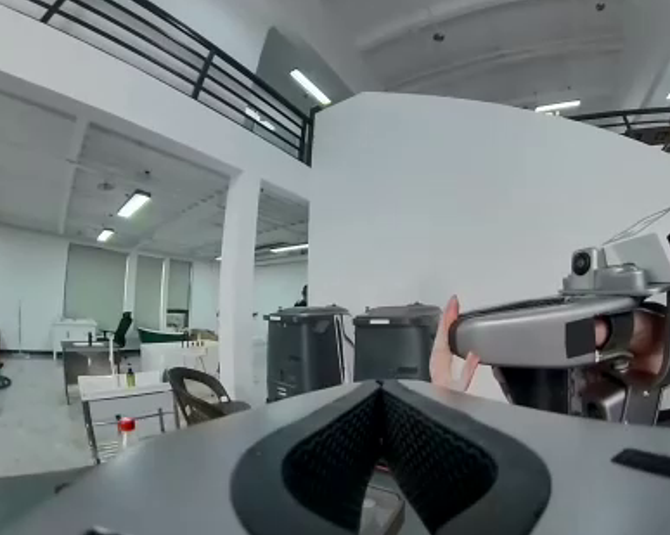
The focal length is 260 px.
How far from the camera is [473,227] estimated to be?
80.87 inches

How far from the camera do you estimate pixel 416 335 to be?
4.806 ft

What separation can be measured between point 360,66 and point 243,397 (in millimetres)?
5772

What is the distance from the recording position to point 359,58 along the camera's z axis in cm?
437.9

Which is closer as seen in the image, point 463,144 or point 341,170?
point 463,144

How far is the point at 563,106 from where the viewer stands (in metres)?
4.326

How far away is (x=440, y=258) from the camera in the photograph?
2193mm

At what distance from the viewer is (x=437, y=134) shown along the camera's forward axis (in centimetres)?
232.0

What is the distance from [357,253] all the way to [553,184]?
1.952 meters

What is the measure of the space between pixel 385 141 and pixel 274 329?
2.217 meters

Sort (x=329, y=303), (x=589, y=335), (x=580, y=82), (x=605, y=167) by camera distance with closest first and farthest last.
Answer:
(x=589, y=335)
(x=605, y=167)
(x=329, y=303)
(x=580, y=82)

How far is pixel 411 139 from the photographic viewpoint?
2.472 meters

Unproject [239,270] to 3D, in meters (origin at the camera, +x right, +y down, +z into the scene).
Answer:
(-0.824, 0.033, 2.245)

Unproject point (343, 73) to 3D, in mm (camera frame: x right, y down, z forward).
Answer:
(58, -3390, 3935)

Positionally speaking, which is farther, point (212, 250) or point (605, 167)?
point (212, 250)

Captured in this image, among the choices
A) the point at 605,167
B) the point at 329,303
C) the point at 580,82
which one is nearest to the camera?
the point at 605,167

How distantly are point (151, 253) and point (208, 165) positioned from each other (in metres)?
4.798

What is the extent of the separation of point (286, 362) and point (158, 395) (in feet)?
3.223

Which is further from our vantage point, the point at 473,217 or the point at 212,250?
the point at 212,250

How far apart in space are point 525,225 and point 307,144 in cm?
279.6

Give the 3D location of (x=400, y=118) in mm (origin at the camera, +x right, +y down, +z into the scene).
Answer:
(691, -1654, 2573)

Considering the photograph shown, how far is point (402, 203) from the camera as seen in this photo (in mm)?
2456

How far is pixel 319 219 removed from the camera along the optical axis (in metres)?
3.010
